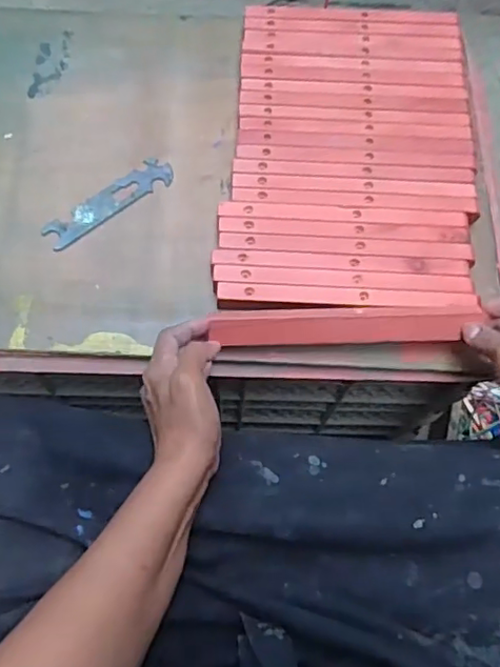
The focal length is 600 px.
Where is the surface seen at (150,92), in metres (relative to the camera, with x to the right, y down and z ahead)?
(-0.106, -0.255, 0.626)

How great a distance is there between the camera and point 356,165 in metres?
0.561

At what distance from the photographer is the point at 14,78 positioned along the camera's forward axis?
61.0 cm

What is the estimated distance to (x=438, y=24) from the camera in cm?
63.4

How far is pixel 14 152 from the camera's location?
1.898 feet

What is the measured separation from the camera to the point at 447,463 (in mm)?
436

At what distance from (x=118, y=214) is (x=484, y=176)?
362 millimetres

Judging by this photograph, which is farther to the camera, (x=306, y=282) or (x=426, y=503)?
(x=306, y=282)

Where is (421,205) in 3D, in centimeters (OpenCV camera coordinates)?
(15.5, -11.6, 55.0)

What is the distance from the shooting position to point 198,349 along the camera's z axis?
1.327 feet

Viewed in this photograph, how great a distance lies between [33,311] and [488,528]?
400mm

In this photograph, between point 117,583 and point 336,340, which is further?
point 336,340

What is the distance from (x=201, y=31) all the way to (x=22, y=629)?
1.999ft

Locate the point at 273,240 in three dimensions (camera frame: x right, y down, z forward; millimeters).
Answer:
(20, -83, 531)

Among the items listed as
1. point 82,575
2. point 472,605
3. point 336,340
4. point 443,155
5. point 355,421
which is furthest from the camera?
point 355,421

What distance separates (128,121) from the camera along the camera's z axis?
60.7 cm

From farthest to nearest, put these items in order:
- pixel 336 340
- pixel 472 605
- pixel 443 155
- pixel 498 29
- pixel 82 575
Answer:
pixel 498 29
pixel 443 155
pixel 336 340
pixel 472 605
pixel 82 575

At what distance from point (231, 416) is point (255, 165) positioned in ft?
0.948

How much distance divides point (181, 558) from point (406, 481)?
169 mm

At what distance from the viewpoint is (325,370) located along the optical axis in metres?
0.534

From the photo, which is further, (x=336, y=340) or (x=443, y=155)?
(x=443, y=155)

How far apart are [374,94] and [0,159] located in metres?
0.372

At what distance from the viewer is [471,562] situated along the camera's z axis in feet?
1.333
